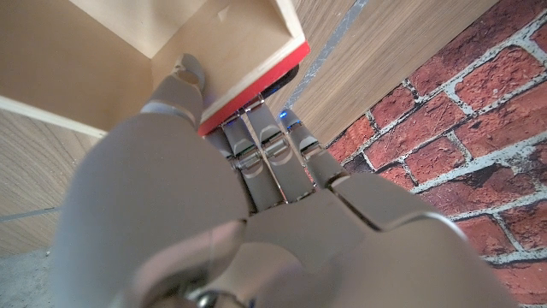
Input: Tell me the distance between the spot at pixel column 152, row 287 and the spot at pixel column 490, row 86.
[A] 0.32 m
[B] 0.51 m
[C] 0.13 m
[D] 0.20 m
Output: [B] 0.51 m
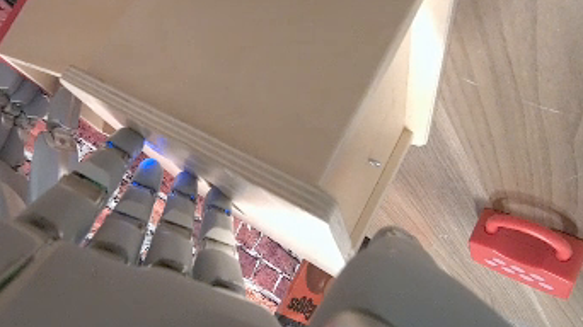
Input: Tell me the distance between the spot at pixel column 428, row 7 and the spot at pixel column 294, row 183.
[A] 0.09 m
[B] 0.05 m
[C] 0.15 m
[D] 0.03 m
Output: [A] 0.09 m
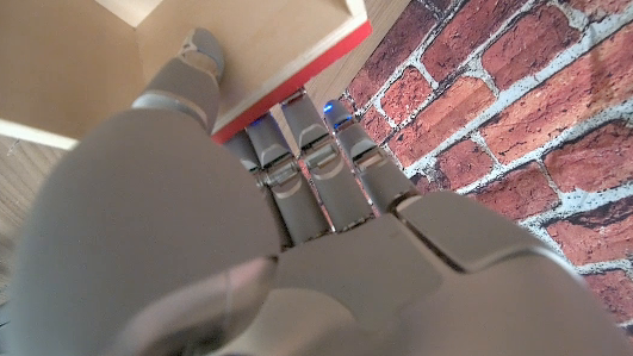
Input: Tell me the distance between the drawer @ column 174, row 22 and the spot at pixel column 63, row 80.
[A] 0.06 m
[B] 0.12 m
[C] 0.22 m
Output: [A] 0.06 m
